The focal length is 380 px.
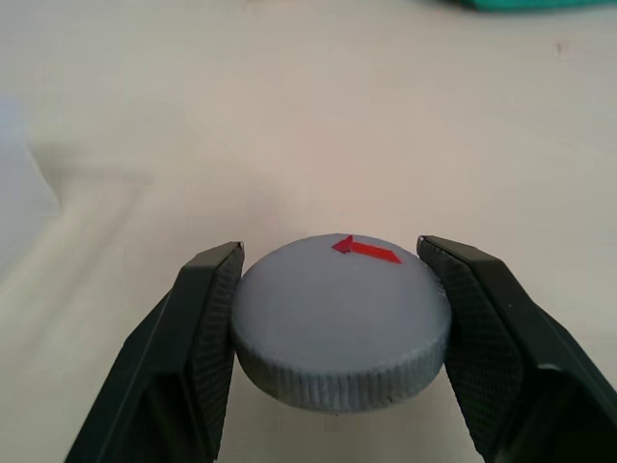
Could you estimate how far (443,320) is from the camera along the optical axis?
0.244 feet

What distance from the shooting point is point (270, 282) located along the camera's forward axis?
0.278 ft

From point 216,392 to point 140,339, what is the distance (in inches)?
0.64

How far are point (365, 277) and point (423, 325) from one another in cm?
1.6

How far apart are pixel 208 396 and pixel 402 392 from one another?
3.3 cm

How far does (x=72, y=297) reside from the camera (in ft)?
0.467

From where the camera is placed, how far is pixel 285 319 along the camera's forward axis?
0.074 m

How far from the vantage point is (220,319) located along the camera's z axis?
7.3cm

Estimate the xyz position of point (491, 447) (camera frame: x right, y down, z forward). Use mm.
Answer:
(32, 37, 65)

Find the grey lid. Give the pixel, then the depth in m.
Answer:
[343, 317], 0.074 m

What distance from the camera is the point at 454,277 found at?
0.252 ft

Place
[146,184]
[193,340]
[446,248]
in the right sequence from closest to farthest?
[193,340] → [446,248] → [146,184]

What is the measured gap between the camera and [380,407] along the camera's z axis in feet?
0.215

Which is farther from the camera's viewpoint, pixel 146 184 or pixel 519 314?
pixel 146 184

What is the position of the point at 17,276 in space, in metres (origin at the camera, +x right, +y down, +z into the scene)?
(-0.116, 0.018, 0.152)

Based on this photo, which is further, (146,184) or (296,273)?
(146,184)

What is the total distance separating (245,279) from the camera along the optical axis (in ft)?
0.293
